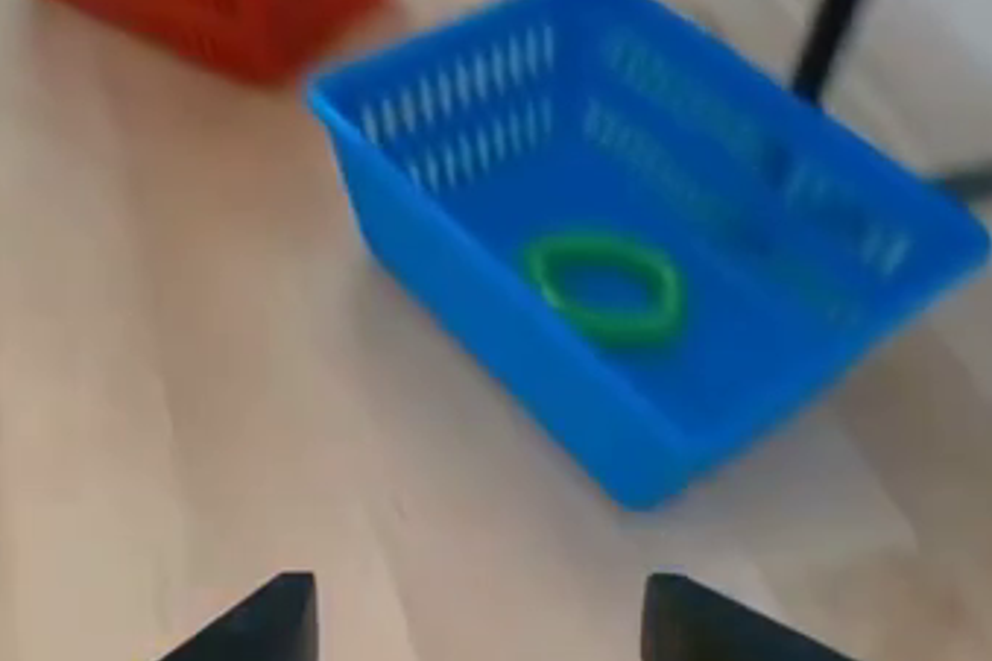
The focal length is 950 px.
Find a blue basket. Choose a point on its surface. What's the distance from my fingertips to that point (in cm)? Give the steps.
Where the fingertips would meet: pixel (495, 614), depth ≈ 10.9 cm
Blue basket: pixel (566, 118), depth ≈ 32.5 cm
Ahead = object depth - fingertip depth = 32.5 - 10.9 = 21.6 cm
Right of the fingertips ≈ 4.5 cm
Down from the fingertips ≈ -13.3 cm
Total distance = sqrt(ahead^2 + right^2 + down^2) = sqrt(21.6^2 + 4.5^2 + (-13.3)^2) = 25.8 cm
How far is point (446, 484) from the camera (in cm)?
26.2
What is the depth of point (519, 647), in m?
0.24
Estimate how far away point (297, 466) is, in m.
0.26
